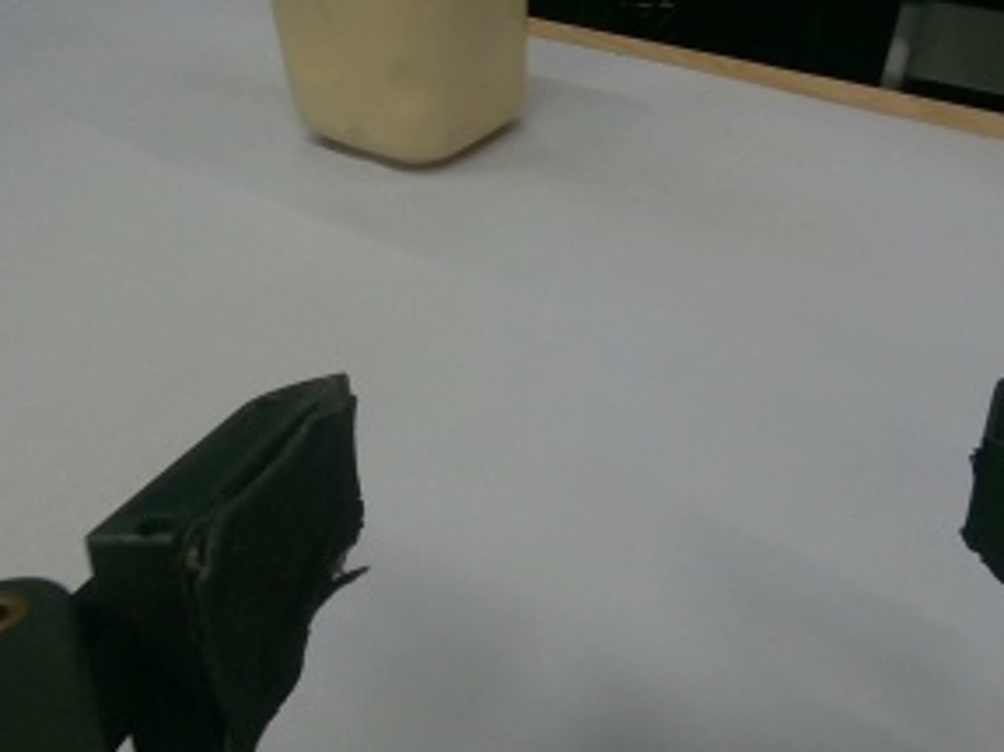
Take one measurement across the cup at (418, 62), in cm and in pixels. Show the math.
True span ≈ 9.9 cm
Edges: (285, 62), (526, 62)
Span in the image = 526 - 285 = 241 px
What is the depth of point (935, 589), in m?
0.17
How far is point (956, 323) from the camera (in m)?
0.24
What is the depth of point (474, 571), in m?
0.17
